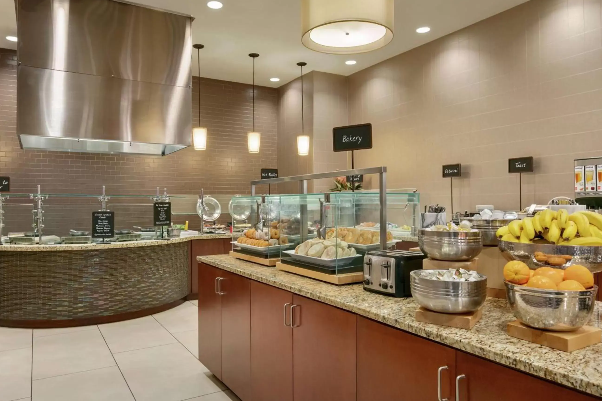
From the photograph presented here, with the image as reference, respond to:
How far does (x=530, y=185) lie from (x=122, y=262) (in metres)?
4.97

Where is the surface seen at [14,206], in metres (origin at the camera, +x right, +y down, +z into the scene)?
(-3.28, 0.07, 4.67)

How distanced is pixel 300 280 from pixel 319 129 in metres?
5.92

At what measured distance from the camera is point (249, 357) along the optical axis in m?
2.55

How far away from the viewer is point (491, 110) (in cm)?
577

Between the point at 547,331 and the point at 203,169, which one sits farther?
the point at 203,169

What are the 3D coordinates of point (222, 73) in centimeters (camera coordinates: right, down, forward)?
(-149, -241, 787)

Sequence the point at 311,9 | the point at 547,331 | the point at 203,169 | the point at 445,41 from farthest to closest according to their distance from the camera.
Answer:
the point at 203,169 > the point at 445,41 > the point at 311,9 > the point at 547,331

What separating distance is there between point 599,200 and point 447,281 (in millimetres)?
3409

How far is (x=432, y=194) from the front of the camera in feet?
21.6

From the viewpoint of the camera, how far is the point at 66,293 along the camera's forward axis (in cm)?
441

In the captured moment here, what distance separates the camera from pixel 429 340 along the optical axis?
1.43m

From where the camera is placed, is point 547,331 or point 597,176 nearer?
point 547,331

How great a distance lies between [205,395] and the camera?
288 cm

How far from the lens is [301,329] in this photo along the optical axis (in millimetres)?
2075

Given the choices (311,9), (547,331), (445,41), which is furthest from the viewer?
(445,41)

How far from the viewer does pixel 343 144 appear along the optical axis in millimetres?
2442

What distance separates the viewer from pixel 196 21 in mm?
5722

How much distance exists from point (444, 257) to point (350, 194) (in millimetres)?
653

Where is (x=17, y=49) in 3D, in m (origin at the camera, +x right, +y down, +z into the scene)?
(-2.97, -1.58, 4.29)

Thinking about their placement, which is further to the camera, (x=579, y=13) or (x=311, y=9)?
(x=579, y=13)

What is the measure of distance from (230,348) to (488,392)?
6.15ft

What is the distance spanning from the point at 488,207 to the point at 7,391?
5.52m
